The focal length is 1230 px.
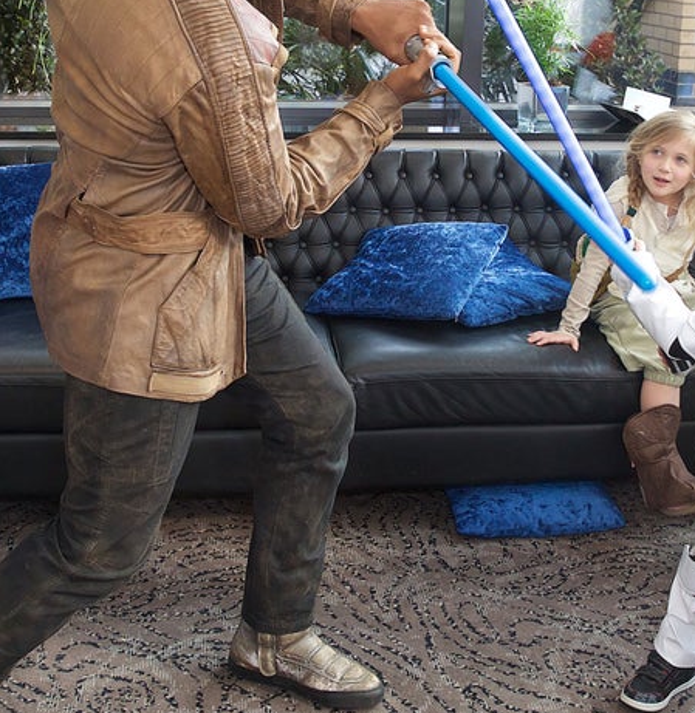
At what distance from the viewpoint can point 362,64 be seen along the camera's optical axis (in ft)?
13.7

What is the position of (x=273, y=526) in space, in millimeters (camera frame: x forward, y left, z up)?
(2308, 138, -315)

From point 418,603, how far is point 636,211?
3.94 feet

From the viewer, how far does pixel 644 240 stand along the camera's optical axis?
3.21 metres

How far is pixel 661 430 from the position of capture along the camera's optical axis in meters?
3.03

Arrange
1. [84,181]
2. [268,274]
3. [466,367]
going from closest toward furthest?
[84,181] → [268,274] → [466,367]

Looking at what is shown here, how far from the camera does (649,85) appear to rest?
4.34m

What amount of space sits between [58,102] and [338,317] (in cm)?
167

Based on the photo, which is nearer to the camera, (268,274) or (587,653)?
(268,274)

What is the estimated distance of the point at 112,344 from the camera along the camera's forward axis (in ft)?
6.05

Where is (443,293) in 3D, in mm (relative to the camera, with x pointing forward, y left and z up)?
(3222, -253, 168)

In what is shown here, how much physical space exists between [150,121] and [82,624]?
53.9 inches

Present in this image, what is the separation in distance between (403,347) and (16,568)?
1366 millimetres

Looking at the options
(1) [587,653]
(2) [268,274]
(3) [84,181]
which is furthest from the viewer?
(1) [587,653]

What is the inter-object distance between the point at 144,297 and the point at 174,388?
0.49ft

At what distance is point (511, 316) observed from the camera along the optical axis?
3.28 metres

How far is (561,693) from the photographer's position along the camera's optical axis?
243cm

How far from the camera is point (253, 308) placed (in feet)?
6.74

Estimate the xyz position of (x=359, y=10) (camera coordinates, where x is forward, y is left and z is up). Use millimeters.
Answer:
(2107, -21, 605)

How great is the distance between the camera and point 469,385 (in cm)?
303

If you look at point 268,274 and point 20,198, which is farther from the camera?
point 20,198

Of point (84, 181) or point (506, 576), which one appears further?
point (506, 576)

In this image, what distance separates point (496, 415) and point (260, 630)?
92cm
